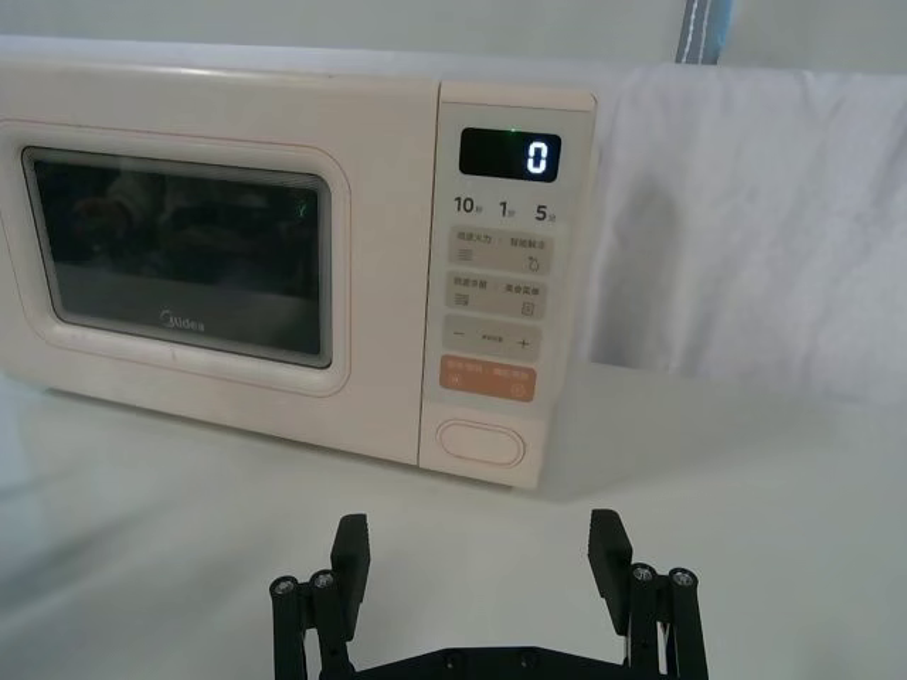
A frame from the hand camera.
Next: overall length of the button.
close to 5.6 cm

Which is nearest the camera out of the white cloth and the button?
The button is nearer.

